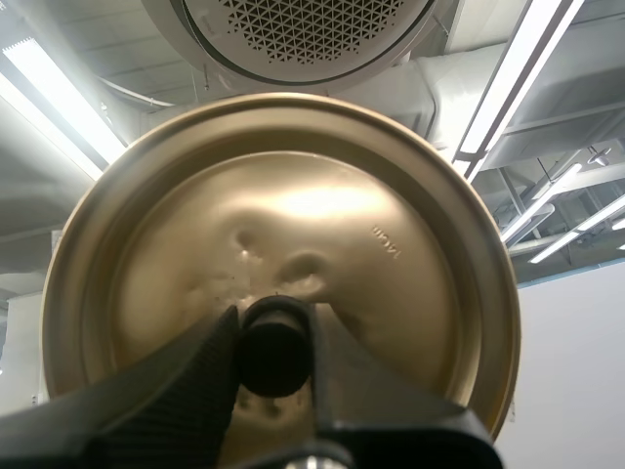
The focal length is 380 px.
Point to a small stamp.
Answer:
(389, 246)

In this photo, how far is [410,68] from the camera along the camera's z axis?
2.19m

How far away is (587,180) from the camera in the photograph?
3.25 m

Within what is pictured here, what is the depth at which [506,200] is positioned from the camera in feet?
14.85

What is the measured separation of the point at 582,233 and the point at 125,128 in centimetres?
509.7

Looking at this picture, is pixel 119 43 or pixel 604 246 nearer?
pixel 119 43

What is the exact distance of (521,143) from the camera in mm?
2600

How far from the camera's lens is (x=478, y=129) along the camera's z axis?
197.0cm

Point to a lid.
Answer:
(294, 216)

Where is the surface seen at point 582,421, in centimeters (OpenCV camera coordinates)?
(35.0, 25.0, 50.0)

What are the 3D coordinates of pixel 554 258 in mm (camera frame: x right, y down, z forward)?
(3162, 336, 5072)

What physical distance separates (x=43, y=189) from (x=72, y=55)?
110.2 centimetres

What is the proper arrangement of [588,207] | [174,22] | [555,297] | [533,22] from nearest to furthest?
[174,22], [555,297], [533,22], [588,207]

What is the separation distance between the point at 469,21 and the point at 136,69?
6.581 ft

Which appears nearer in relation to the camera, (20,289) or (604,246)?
(20,289)

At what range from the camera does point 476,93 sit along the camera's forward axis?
2113 millimetres

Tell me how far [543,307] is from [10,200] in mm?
3444

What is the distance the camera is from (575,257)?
505.0cm

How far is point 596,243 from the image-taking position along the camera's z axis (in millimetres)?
5097
